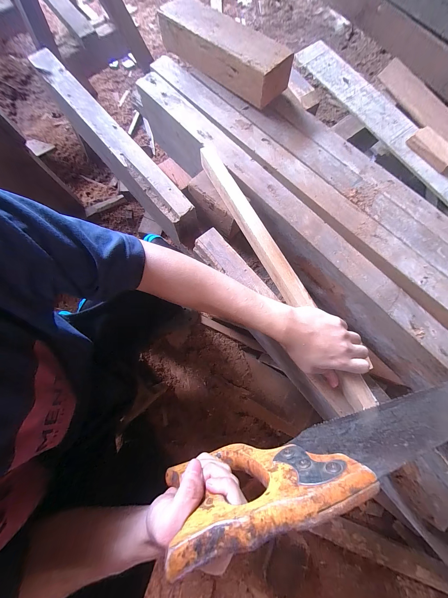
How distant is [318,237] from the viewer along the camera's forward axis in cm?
39.6

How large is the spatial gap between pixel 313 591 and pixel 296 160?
43.14 inches

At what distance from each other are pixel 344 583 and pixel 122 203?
1414 millimetres

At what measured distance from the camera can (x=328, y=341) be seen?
0.949 ft

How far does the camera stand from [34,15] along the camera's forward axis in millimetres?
590

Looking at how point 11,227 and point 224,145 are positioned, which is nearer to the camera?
point 11,227

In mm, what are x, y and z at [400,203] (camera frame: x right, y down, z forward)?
(336, -183, 418)

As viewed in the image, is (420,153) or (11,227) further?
(420,153)

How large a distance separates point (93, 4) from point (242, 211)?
1903 mm

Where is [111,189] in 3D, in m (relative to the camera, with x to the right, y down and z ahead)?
(-0.478, -0.463, 0.930)

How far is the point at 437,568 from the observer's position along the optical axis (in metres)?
0.598

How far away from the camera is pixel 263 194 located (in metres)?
0.413

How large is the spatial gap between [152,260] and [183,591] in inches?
35.15

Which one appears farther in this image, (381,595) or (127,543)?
(381,595)

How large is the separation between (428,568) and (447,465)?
0.482 metres

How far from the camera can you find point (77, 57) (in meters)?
0.747

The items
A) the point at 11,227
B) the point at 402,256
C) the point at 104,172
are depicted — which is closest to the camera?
the point at 11,227

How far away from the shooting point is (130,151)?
44.0cm

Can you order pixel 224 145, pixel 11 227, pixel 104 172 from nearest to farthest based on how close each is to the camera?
1. pixel 11 227
2. pixel 224 145
3. pixel 104 172

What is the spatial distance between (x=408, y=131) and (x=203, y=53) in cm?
60.2

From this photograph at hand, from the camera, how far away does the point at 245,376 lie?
2.288 ft

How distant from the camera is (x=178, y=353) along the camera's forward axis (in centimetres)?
73.6

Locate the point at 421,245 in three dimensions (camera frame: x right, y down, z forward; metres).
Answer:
(0.357, -0.097, 0.396)
